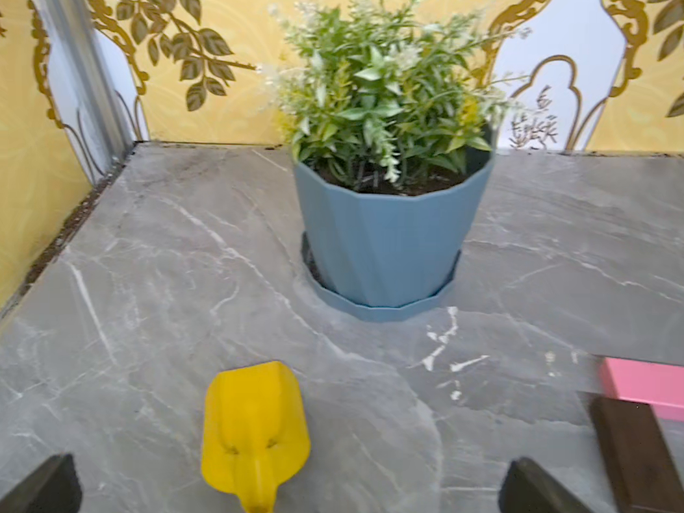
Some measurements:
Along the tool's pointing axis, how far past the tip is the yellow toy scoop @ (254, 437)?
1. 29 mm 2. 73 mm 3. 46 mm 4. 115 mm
4
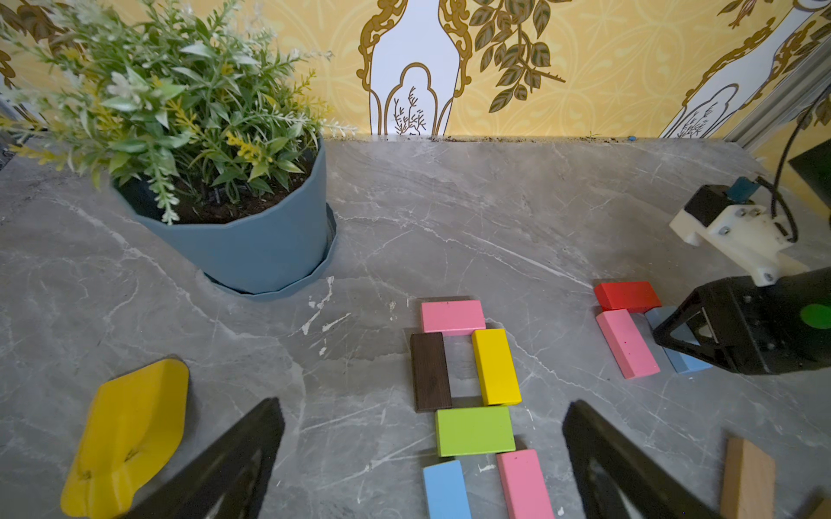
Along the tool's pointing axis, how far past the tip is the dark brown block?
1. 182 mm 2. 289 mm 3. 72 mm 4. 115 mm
4
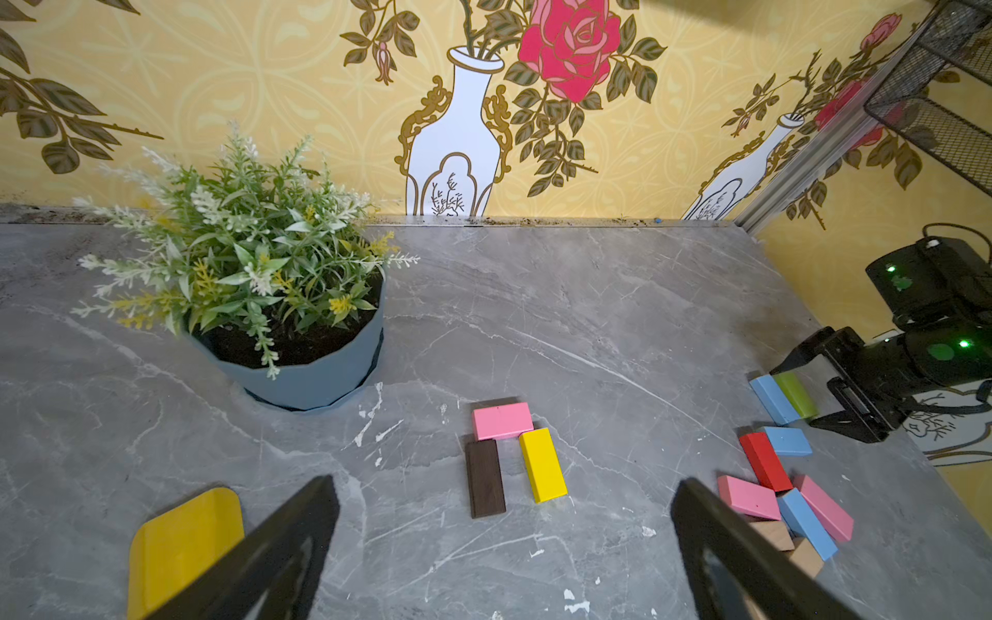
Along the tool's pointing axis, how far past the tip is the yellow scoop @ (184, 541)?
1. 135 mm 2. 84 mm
2
